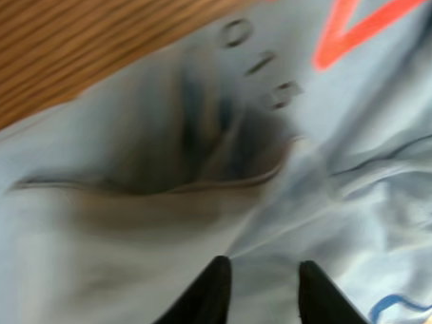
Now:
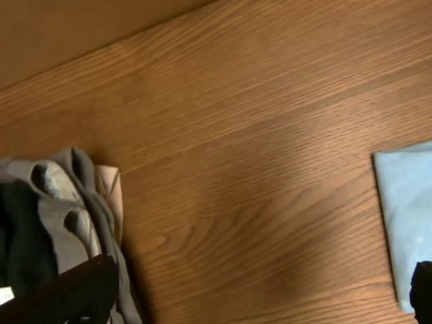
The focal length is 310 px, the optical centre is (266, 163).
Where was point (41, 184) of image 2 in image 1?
out of view
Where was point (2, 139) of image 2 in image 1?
out of view
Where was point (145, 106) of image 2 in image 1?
out of view
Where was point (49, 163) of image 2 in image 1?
out of view
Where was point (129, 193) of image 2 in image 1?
out of view
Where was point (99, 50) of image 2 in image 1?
out of view
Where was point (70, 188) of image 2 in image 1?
out of view
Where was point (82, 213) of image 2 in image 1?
out of view
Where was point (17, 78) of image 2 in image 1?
out of view
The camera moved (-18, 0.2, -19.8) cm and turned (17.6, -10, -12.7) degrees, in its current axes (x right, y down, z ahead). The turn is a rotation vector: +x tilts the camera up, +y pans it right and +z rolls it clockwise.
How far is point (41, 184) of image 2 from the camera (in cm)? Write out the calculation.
In image 1: out of view, so can't triangulate
Depth: about 30.9 cm
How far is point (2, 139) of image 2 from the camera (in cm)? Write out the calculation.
In image 1: out of view, so can't triangulate
Depth: about 41.0 cm
